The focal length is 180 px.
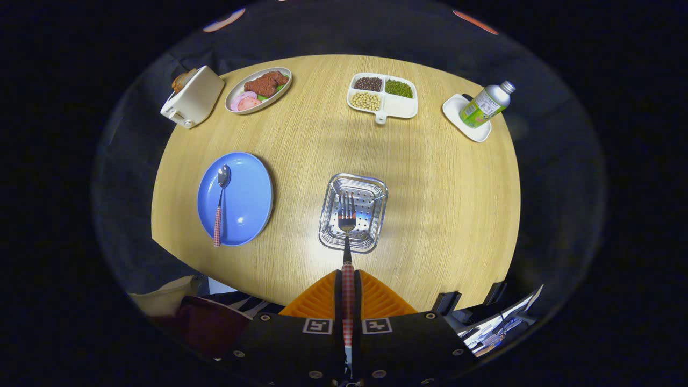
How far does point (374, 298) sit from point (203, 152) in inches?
20.41

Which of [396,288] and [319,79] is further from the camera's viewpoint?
[319,79]

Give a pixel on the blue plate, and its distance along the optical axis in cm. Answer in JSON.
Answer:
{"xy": [236, 198], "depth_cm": 31.2}

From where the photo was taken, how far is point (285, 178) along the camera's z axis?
1.043ft

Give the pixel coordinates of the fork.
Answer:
[348, 236]

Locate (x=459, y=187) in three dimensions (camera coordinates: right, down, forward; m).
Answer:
(0.220, -0.031, 0.301)

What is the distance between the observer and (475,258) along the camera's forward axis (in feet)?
0.92

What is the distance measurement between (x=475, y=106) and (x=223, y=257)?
0.66 meters

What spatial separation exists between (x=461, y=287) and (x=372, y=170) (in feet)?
1.12

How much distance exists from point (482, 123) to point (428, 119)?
0.13 meters

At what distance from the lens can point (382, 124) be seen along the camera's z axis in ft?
1.06

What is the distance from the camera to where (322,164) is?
0.32m

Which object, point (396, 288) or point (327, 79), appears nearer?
point (396, 288)

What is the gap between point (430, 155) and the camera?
311mm

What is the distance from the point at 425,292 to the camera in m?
0.28

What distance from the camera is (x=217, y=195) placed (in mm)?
311

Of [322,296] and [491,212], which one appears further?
[491,212]

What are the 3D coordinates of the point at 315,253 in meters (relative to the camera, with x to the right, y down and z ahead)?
(-0.060, 0.109, 0.299)

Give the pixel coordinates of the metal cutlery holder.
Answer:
(353, 213)

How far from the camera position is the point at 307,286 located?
0.958 feet
